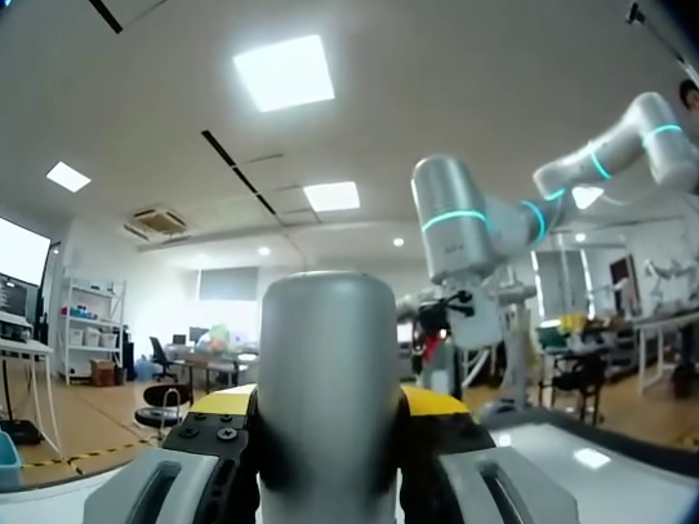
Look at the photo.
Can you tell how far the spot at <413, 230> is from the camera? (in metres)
approx. 4.13 meters
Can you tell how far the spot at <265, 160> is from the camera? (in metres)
approx. 2.53 meters
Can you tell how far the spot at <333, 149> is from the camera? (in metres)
approx. 2.46 meters
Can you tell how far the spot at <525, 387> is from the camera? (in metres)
approx. 1.62 meters
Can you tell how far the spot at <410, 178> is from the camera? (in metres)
approx. 2.98 meters
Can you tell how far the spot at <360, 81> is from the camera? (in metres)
approx. 1.70 meters
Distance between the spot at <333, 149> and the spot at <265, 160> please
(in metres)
approx. 0.70 meters
